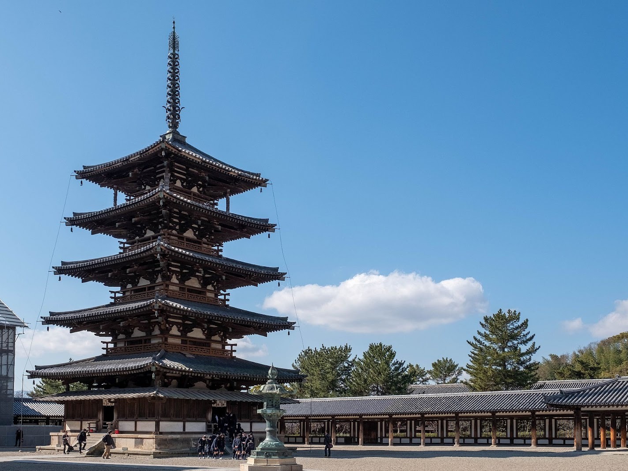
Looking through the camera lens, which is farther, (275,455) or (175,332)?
(175,332)

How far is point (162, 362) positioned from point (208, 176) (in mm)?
13570

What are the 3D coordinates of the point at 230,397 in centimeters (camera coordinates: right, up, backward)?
(-451, -876, -3816)

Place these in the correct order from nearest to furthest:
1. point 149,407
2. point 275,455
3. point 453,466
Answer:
1. point 275,455
2. point 453,466
3. point 149,407

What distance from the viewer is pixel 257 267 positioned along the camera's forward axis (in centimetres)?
4380

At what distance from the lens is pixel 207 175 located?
145 feet

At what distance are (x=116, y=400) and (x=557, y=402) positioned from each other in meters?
24.8

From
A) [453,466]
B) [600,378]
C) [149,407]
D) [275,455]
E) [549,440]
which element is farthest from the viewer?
[600,378]

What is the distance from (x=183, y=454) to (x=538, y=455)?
19086mm

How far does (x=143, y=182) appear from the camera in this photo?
4407cm

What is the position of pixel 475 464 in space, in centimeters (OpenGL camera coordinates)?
(701, -997, -3092)

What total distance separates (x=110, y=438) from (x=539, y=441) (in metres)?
31.6

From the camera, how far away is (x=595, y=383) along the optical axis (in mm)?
61836

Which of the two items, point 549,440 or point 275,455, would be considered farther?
point 549,440

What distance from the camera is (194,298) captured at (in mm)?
40965

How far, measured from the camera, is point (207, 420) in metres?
38.0

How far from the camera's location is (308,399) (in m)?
64.2

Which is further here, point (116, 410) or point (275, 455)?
point (116, 410)

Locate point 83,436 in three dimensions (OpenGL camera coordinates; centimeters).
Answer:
(-1182, -1033, -3620)

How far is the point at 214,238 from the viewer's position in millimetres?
44443

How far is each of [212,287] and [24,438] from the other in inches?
779

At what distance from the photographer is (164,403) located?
36.1 meters

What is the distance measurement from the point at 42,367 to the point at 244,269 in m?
12.8
